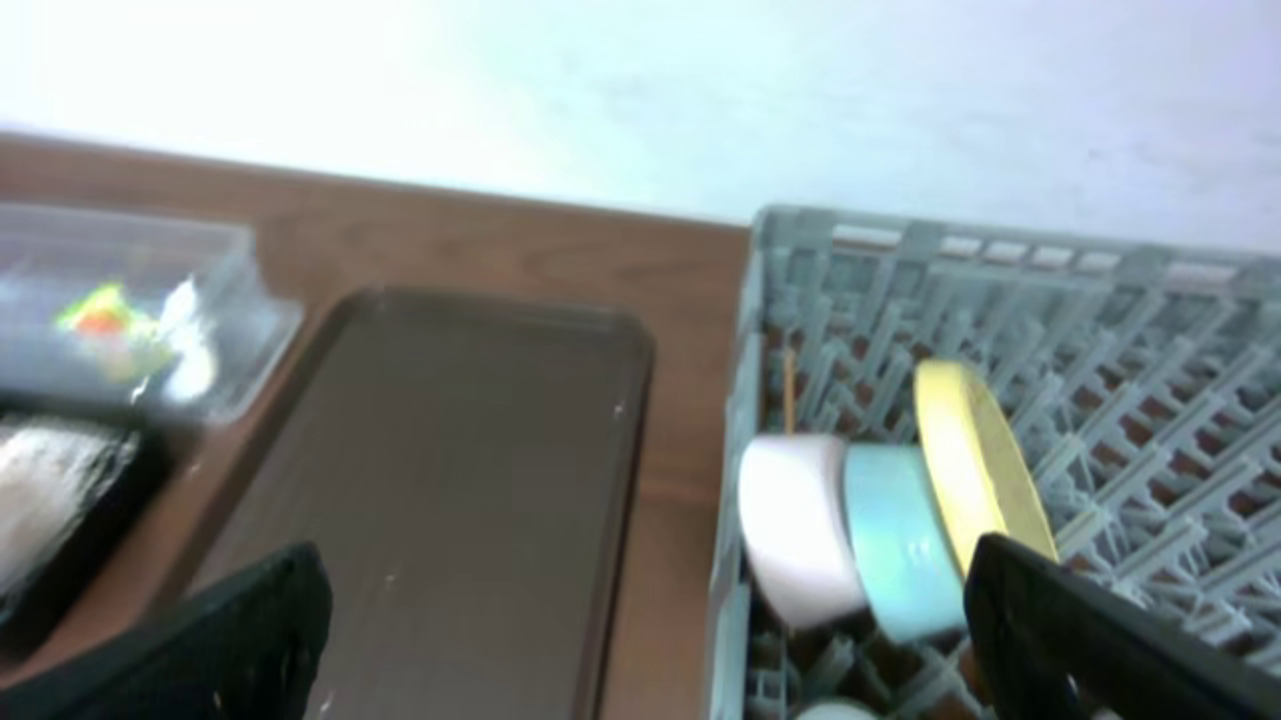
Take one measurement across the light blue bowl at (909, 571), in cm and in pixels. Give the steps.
True span ≈ 10.6 cm
Edge pixels: (868, 445), (929, 634)
Span in pixels = √((929 - 868)² + (634 - 445)²) = 199 px
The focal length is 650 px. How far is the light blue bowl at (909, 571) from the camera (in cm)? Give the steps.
Depth = focal length × true span / span in pixels = 650 × 10.6 / 199 = 34.6 cm
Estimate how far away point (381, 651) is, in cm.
41.3
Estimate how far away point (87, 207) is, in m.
0.726
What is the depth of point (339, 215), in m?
0.721
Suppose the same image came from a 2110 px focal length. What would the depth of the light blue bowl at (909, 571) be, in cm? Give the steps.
Depth = focal length × true span / span in pixels = 2110 × 10.6 / 199 = 112.4 cm
